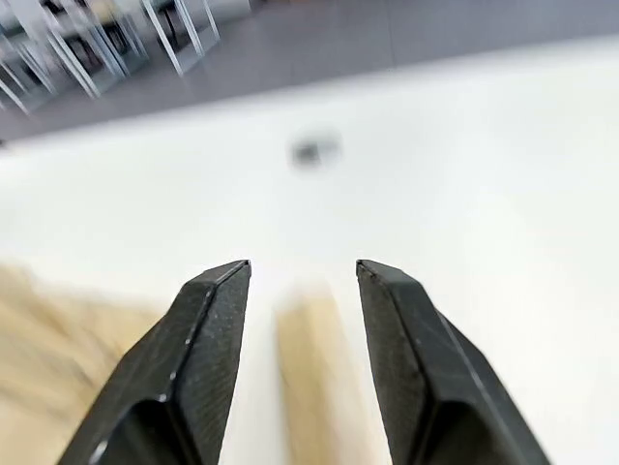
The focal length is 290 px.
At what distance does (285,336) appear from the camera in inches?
6.60

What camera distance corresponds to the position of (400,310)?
0.206 feet

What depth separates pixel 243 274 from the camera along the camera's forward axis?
3.55 inches

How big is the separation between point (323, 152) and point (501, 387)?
9.82 inches

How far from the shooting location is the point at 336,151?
271 millimetres

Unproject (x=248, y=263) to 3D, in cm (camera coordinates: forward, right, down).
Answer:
(9.7, -1.9, 0.4)

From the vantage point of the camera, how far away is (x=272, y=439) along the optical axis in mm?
134

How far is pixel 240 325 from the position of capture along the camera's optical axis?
0.085 m

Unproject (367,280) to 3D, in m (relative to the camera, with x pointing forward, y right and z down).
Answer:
(0.086, 0.018, 0.009)

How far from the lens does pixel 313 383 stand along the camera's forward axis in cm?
14.5

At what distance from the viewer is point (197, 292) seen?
0.227 ft

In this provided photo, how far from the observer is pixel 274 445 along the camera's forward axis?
0.432 ft

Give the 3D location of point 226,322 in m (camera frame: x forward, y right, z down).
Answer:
(0.072, -0.020, 0.018)

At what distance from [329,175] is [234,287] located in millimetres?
191
